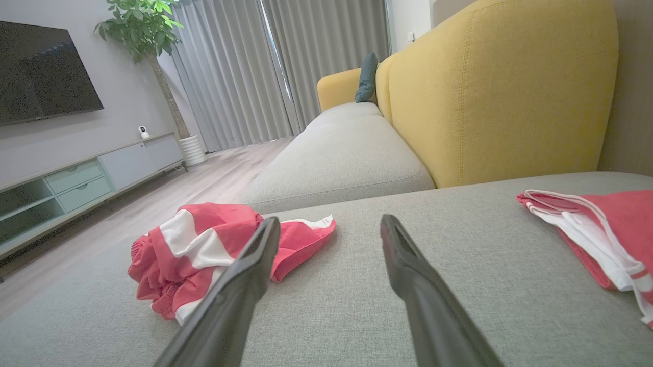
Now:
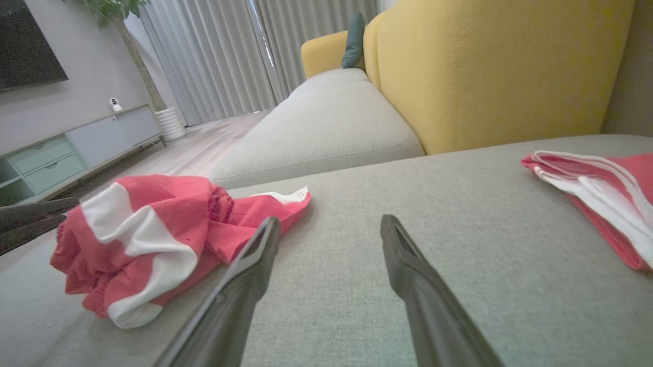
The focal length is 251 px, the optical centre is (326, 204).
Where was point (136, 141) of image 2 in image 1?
[160, 166]
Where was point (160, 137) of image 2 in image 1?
[182, 163]
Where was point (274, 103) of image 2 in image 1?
[290, 132]
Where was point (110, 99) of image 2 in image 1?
[139, 127]
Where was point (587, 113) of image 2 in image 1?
[584, 151]
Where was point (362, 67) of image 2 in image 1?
[374, 102]
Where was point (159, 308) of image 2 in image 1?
hidden
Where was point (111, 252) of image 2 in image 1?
[179, 265]
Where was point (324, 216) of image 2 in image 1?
[347, 240]
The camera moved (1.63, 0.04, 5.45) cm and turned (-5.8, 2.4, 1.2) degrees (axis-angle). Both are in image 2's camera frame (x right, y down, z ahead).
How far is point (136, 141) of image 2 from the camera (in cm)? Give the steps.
Match in image 1: (160, 166)
Lens distortion: small
With the camera's turn undone = (160, 166) rotated by (5.8, -2.4, -1.2) degrees = (140, 142)
Shift in x = 140 - 136 = 4 px, too small to triangulate
Estimated depth: about 256.9 cm
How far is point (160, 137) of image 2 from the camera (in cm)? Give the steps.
Match in image 1: (182, 163)
Lens distortion: small
With the camera's turn undone = (182, 163) rotated by (5.8, -2.4, -1.2) degrees = (163, 138)
Shift in x = 163 - 160 = 3 px, too small to triangulate
Estimated depth: about 294.0 cm
